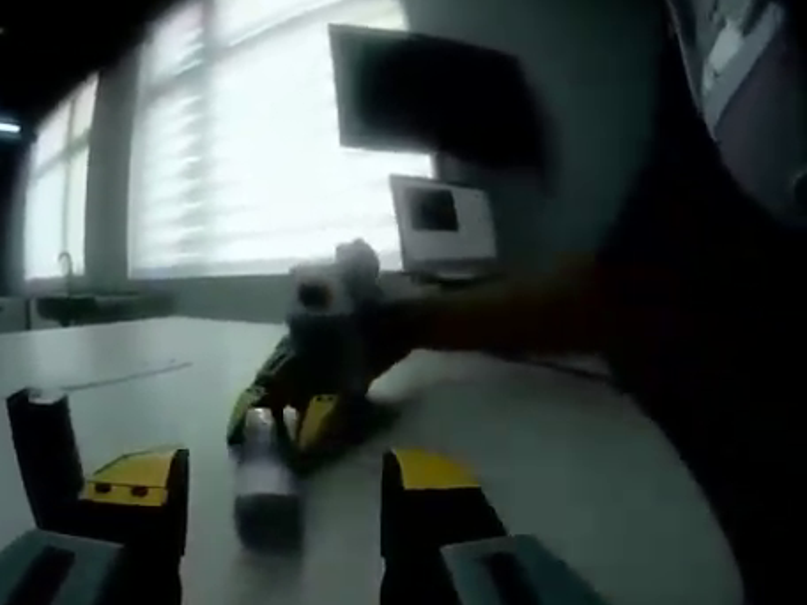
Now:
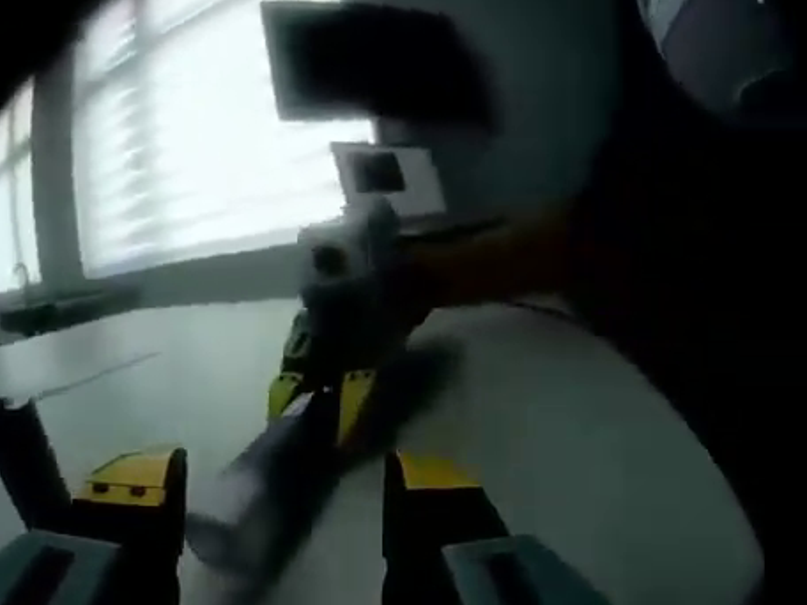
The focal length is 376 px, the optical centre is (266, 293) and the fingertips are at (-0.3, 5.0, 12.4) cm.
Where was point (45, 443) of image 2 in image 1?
[72, 442]
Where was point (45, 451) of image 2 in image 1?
[71, 451]
